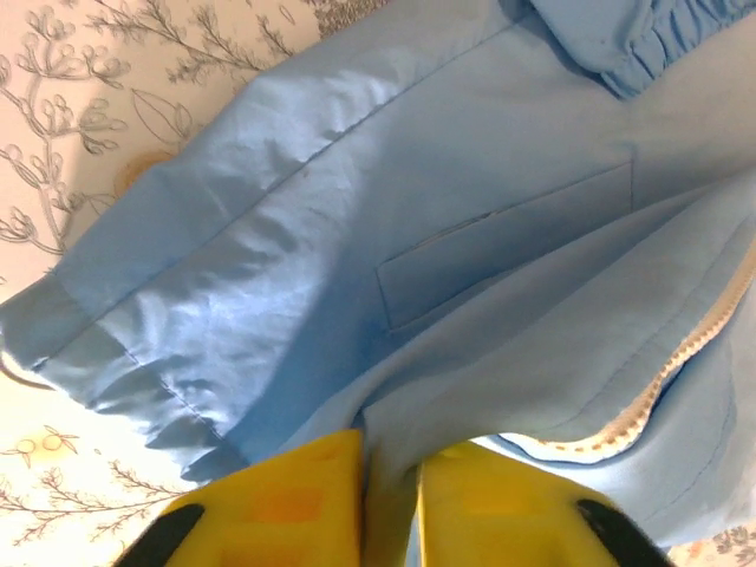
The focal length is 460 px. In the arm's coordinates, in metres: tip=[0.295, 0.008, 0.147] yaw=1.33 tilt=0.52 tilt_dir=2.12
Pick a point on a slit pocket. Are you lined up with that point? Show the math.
Slit pocket: at (508, 242)
Spot straight below the gripper: (291, 344)
Error right in the image ≈ 0.106 m
Error up in the image ≈ 0.042 m
Image right, in the arm's axes = (cos(yaw), sin(yaw)) = (cos(1.33), sin(1.33)) = (0.238, 0.971)
Image up, in the arm's axes = (-sin(yaw), cos(yaw)) = (-0.971, 0.238)
Move = error right × image right + error up × image up = 0.106 × (0.238, 0.971) + 0.042 × (-0.971, 0.238) = (-0.016, 0.113) m
New position = tip + move = (0.295, 0.008) + (-0.016, 0.113) = (0.279, 0.121) m
Distance to move = √((-0.016)² + 0.113²) = 0.114 m
Lined up (within 0.02 m)? 0.114 ≥ 0.02, so no
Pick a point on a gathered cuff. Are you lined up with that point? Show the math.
Gathered cuff: at (662, 47)
Spot straight below the gripper: (291, 344)
Error right in the image ≈ 0.184 m
Error up in the image ≈ 0.138 m
Image right, in the arm's axes = (cos(yaw), sin(yaw)) = (cos(1.33), sin(1.33)) = (0.238, 0.971)
Image up, in the arm's axes = (-sin(yaw), cos(yaw)) = (-0.971, 0.238)
Move = error right × image right + error up × image up = 0.184 × (0.238, 0.971) + 0.138 × (-0.971, 0.238) = (-0.090, 0.212) m
New position = tip + move = (0.295, 0.008) + (-0.090, 0.212) = (0.205, 0.220) m
Distance to move = √((-0.090)² + 0.212²) = 0.230 m
Lined up (within 0.02 m)? 0.230 ≥ 0.02, so no
